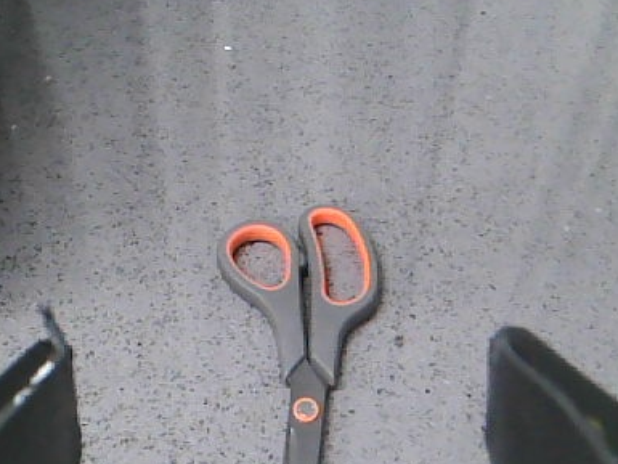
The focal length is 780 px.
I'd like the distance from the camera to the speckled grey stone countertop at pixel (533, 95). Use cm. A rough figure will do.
That's 50 centimeters.

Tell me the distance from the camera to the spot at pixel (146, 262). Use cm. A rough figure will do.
Depth: 38 centimeters.

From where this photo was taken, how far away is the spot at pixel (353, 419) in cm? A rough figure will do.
I'd say 33 centimeters.

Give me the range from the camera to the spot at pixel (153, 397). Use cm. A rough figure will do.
Estimated at 33 centimeters.

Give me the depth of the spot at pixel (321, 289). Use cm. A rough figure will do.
The spot at pixel (321, 289) sits about 36 centimeters away.

